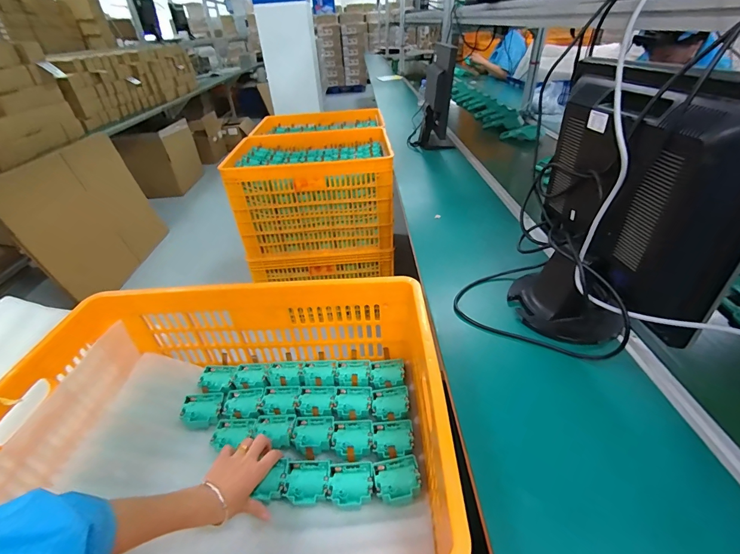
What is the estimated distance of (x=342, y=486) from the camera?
0.577m

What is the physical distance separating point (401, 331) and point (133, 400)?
0.566 m

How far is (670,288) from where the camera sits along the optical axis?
1.587 feet

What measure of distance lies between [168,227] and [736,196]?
2.824 metres

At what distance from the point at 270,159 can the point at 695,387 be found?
154.4 cm

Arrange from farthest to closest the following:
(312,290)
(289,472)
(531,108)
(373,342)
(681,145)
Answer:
(531,108)
(373,342)
(312,290)
(289,472)
(681,145)

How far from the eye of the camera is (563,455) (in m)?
0.493

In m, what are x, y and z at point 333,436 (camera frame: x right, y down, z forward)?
(-0.067, 0.295, 0.650)

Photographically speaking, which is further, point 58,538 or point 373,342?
point 373,342

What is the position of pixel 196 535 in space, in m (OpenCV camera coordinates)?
(-0.257, 0.384, 0.520)

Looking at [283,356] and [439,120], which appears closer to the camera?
[283,356]

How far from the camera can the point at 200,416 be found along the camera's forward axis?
0.697 m

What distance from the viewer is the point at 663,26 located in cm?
48.1

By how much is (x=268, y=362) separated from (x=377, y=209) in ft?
2.743

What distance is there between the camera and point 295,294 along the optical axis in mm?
710

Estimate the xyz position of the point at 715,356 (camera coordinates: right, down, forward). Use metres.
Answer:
(0.646, 0.149, 0.656)

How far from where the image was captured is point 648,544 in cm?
39.2

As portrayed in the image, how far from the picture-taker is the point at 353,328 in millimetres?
753

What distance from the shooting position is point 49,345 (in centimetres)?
59.0

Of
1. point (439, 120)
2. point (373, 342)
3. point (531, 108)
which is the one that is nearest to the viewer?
point (373, 342)

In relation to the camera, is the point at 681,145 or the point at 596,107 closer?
the point at 681,145

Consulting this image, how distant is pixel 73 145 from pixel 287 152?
1.266m

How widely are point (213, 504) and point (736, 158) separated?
2.457 ft
